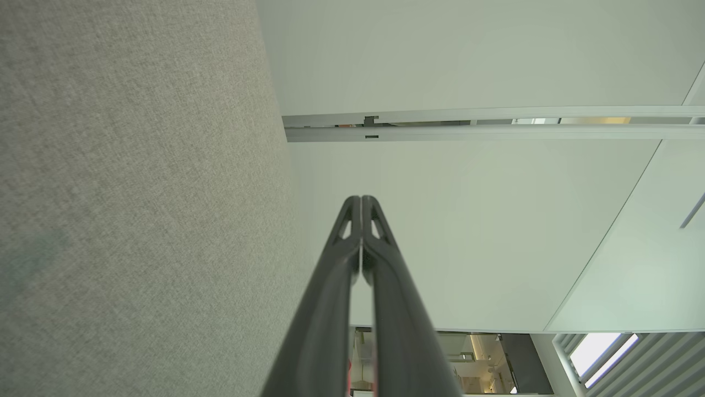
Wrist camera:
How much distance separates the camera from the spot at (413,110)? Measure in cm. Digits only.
65.2
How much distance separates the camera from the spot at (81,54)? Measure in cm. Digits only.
12.2
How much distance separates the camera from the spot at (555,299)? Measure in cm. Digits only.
103.4
